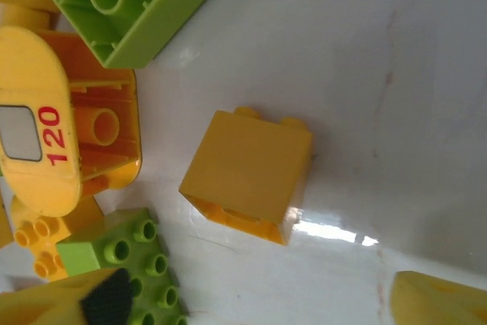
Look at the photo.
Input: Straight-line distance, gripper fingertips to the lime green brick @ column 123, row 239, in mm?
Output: 59 mm away.
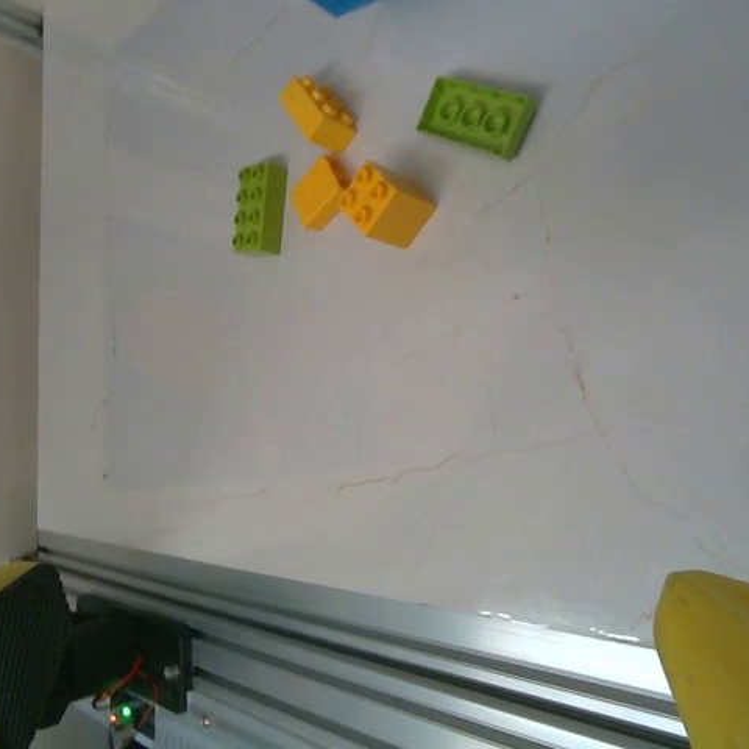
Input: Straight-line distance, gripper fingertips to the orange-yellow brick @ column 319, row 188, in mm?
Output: 344 mm away.
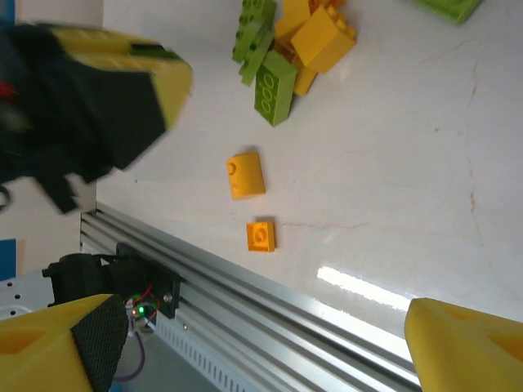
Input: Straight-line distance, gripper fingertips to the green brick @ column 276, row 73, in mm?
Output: 225 mm away.
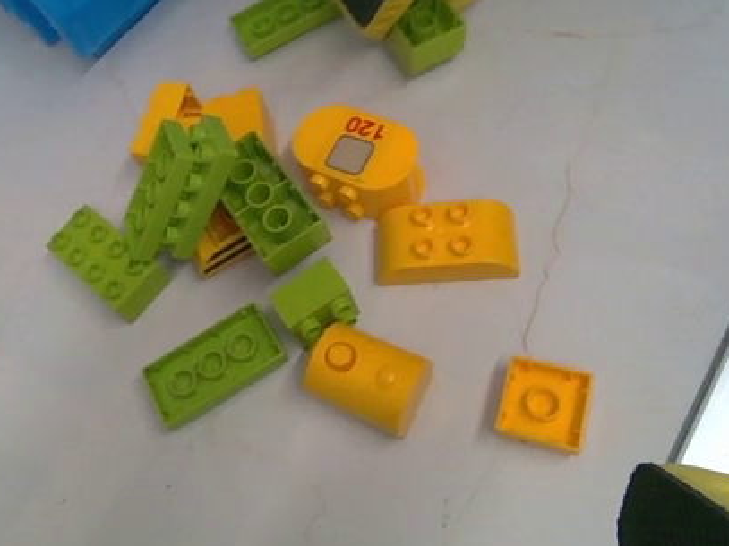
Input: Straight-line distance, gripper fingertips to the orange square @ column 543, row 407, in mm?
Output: 217 mm away.
